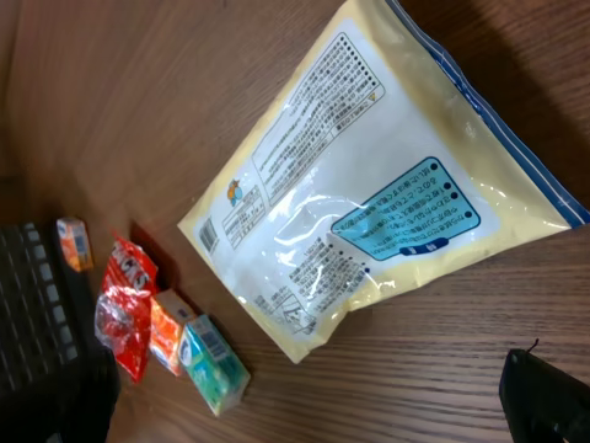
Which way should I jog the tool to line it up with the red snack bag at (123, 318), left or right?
To grasp the red snack bag at (123, 318), the jaws have to slide left.
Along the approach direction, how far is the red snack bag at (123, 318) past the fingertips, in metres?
The forward distance from the fingertips along the gripper's pointing direction to the red snack bag at (123, 318) is 0.277 m.
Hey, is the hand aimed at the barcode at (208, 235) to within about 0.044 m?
No.
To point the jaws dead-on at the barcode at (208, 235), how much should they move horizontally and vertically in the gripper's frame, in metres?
To line the gripper up with the barcode at (208, 235) in its own frame, it should move 0.068 m left and 0.047 m down.
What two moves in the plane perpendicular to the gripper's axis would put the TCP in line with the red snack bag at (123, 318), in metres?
Aligning the claw with the red snack bag at (123, 318) in the gripper frame takes 0.205 m left and 0.206 m down.
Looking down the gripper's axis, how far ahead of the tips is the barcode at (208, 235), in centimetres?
Depth-wise, along the approach, the barcode at (208, 235) lies in front of the fingers by 16.2 cm.
